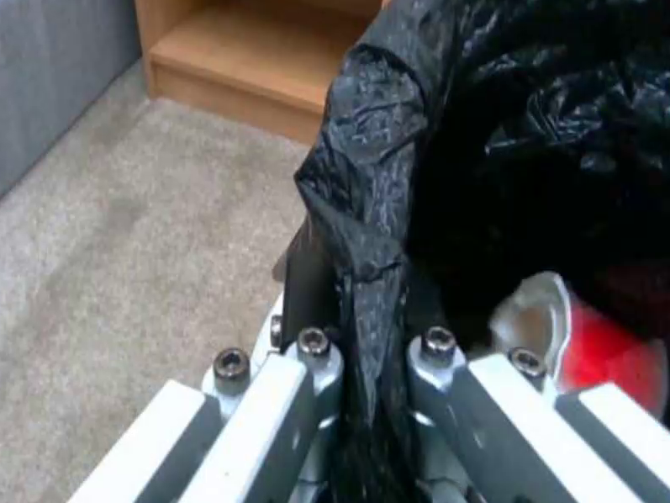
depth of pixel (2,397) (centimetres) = 38.2
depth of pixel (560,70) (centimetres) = 17.9
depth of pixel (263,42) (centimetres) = 72.5
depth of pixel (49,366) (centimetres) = 40.7
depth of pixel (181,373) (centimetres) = 42.9
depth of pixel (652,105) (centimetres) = 17.6
